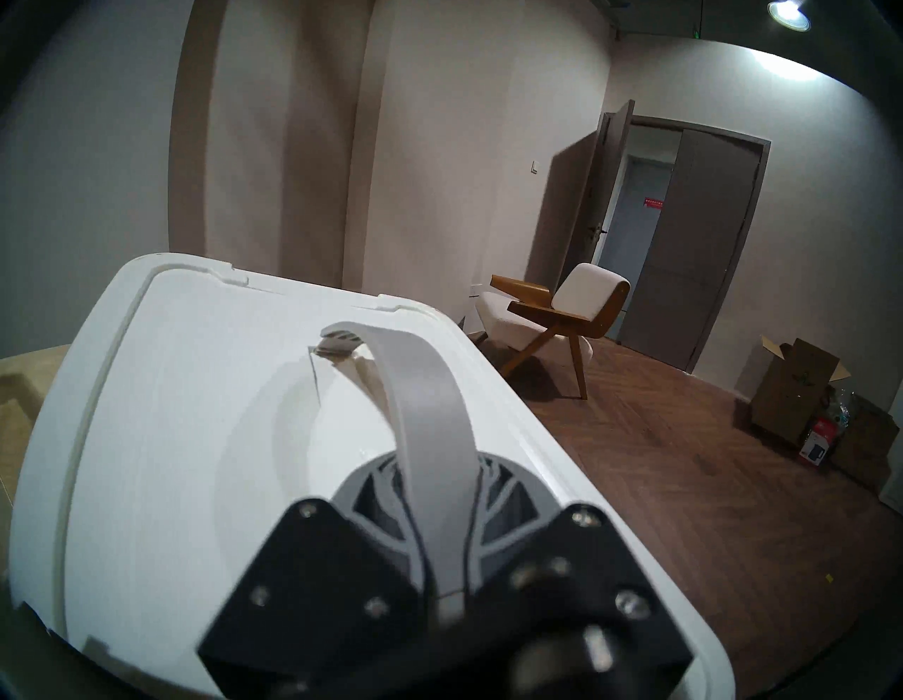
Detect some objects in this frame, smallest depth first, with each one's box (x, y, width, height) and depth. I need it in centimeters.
white wooden armchair: [476, 263, 154, 136], 186.6 cm
grey door: [619, 129, 142, 242], 266.7 cm
grey door: [558, 100, 77, 186], 275.0 cm
grey door: [598, 156, 74, 155], 462.2 cm

